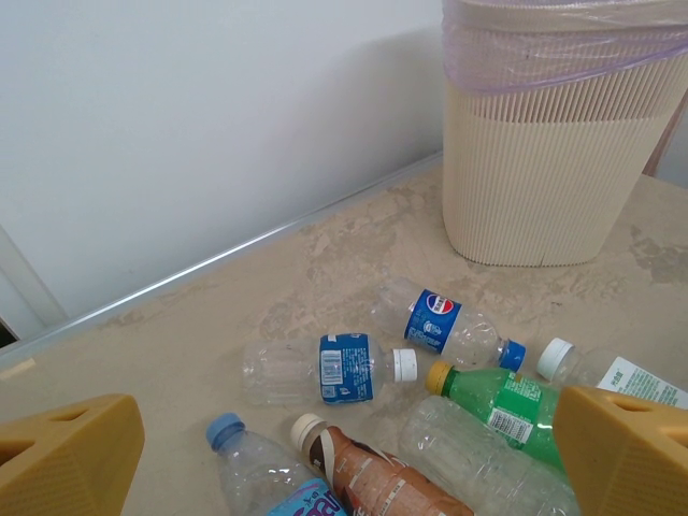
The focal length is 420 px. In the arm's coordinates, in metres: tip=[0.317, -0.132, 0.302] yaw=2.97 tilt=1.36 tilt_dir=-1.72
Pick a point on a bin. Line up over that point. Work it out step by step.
Bin: pixel (548, 141)
Going straight down, the gripper lands: below the image
Error right in the image ≈ 0.197 m
Error up in the image ≈ 0.346 m
Image right, in the arm's axes = (cos(yaw), sin(yaw)) = (cos(2.97), sin(2.97)) = (-0.985, 0.171)
Image up, in the arm's axes = (-sin(yaw), cos(yaw)) = (-0.171, -0.985)
Move = error right * image right + error up * image up = 0.197 * (-0.985, 0.171) + 0.346 * (-0.171, -0.985) = (-0.253, -0.307) m
Target = tip + move = (0.317, -0.132) + (-0.253, -0.307) = (0.064, -0.439) m
Distance to move = sqrt((-0.253)^2 + (-0.307)^2) = 0.398 m
Lined up already (within 0.02 m)? 0.398 >= 0.02, so no
